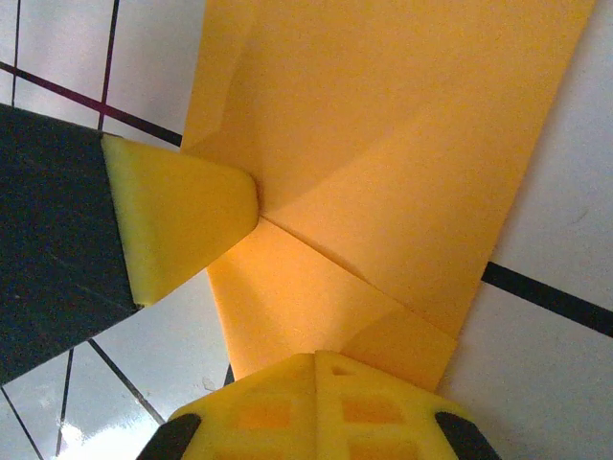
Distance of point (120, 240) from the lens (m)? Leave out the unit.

0.074

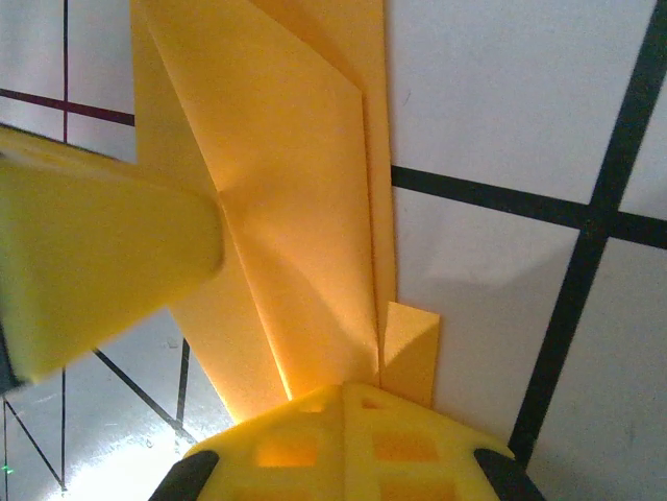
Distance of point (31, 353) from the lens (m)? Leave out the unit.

0.061

